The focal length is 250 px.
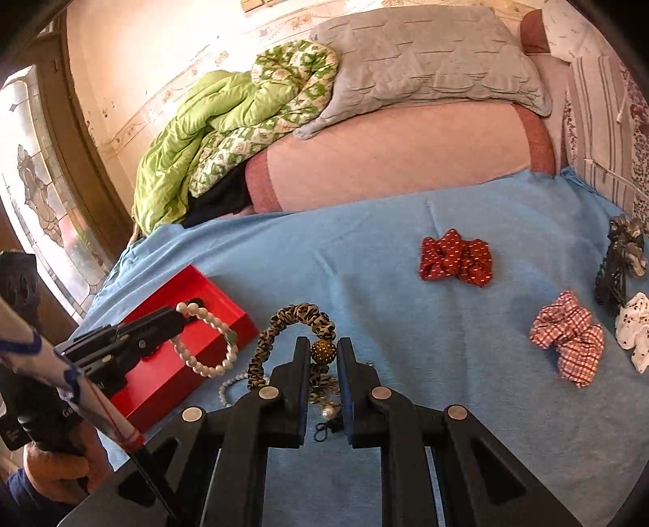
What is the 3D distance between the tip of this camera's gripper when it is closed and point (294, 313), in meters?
0.024

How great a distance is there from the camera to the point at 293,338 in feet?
0.882

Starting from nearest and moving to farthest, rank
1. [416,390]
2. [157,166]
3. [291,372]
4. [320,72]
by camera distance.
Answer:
[291,372]
[416,390]
[320,72]
[157,166]

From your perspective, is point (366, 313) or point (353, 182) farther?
point (353, 182)

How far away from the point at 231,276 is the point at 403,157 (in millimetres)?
416

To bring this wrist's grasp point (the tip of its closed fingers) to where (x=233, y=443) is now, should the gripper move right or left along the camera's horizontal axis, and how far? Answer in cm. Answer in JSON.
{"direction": "left", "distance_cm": 2.5}

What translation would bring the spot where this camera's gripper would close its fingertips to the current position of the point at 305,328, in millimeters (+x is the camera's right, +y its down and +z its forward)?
(-17, 18, 146)

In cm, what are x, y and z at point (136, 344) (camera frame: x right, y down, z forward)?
(-11.6, 4.1, 12.2)

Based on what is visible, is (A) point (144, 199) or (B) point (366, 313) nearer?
(B) point (366, 313)

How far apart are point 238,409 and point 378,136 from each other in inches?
21.26

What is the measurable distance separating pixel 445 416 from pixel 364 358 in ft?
0.527

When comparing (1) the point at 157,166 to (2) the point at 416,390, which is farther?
(1) the point at 157,166

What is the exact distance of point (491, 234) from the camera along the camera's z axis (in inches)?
11.38

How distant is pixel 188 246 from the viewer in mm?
556

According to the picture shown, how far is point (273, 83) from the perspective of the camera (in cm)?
42.7

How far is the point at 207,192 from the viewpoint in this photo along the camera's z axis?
2.112ft

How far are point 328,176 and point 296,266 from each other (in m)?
0.260

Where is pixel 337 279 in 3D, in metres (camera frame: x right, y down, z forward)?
(0.022, 0.000, 0.322)

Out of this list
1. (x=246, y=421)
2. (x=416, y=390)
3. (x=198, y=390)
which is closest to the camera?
(x=246, y=421)

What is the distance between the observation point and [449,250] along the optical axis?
246mm

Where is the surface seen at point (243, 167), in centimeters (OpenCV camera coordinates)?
(-20.5, -29.9, 59.4)

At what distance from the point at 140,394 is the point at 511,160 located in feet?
2.640

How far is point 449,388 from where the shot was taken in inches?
6.68

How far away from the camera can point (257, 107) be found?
0.463 metres

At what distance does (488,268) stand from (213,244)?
21.53 inches

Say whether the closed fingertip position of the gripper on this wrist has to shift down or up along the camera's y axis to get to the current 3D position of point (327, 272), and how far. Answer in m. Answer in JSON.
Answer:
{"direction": "up", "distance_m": 0.047}

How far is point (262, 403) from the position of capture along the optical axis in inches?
2.83
